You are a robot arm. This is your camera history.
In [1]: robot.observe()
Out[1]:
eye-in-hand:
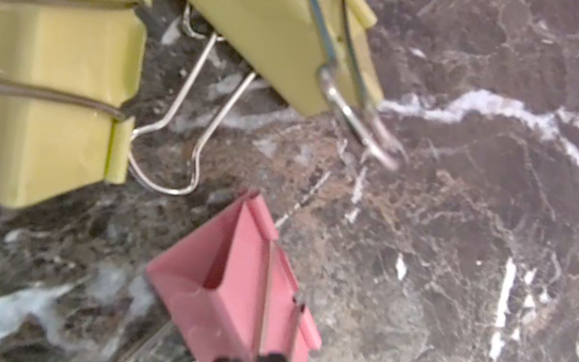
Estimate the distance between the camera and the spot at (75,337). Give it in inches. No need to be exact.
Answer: 5 inches
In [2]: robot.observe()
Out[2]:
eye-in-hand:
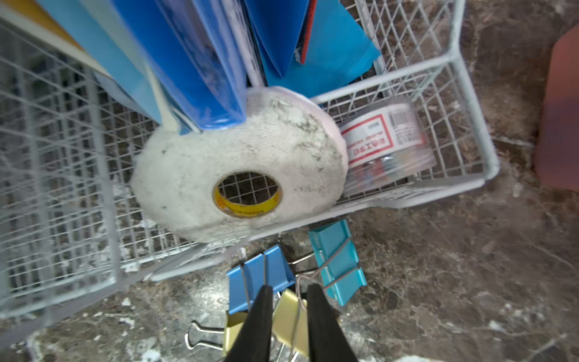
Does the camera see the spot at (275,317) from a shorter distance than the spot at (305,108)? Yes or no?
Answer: no
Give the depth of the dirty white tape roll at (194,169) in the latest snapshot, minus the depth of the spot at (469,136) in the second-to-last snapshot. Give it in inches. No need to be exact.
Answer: -3 inches
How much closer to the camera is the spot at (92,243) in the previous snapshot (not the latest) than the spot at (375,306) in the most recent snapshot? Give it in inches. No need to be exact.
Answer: 2 inches
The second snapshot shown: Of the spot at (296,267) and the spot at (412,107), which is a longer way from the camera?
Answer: the spot at (296,267)
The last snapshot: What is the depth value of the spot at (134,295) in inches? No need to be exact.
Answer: 7 inches
